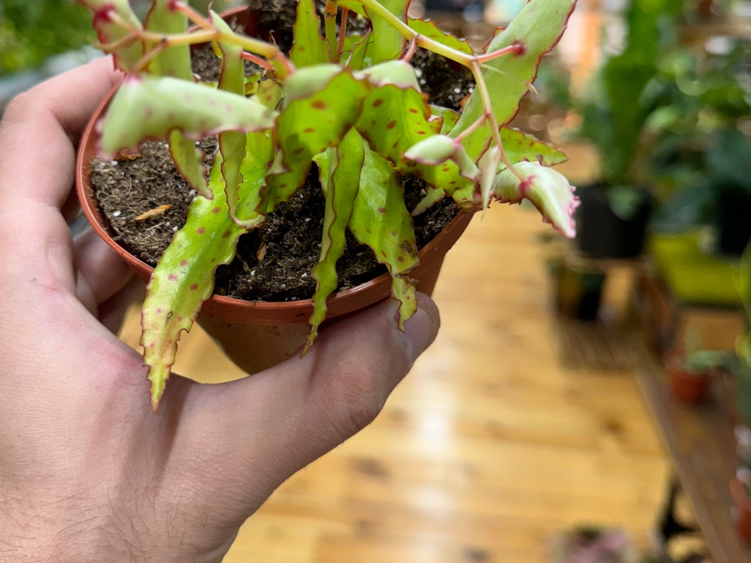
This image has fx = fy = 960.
length estimate for the green leaf with red spots seen at (196, 260)	2.8 inches
camera-to-green leaf with red spots seen at (196, 260) distance	8.9 inches
the terracotta pot seen at (262, 320) - width	3.7 inches
depth of the terracotta pot seen at (262, 320)	9.4 inches
